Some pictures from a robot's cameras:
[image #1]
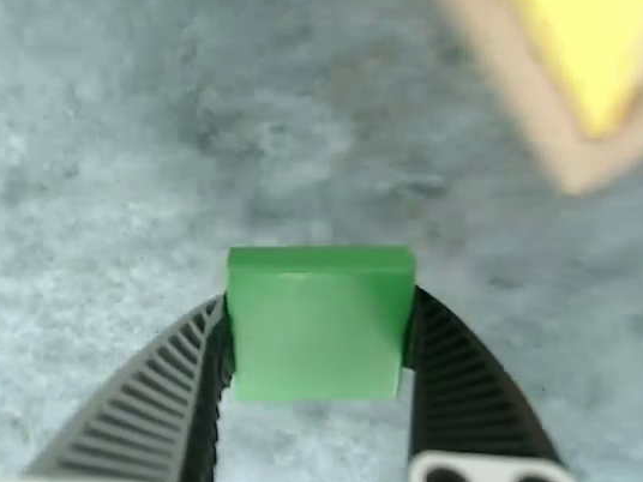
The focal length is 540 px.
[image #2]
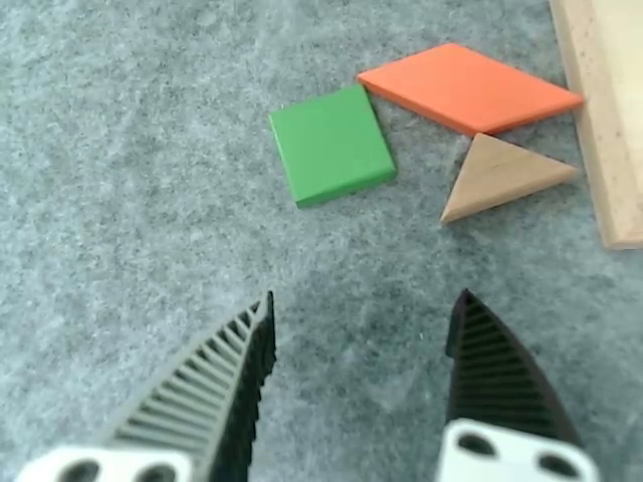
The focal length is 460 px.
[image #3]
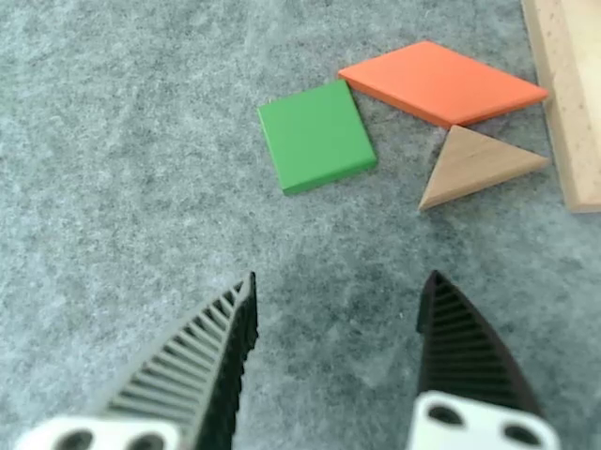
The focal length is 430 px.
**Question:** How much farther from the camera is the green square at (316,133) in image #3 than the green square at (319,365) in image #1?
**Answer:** 2cm

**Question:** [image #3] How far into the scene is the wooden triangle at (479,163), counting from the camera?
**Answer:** 14cm

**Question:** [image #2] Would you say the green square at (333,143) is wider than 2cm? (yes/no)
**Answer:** yes

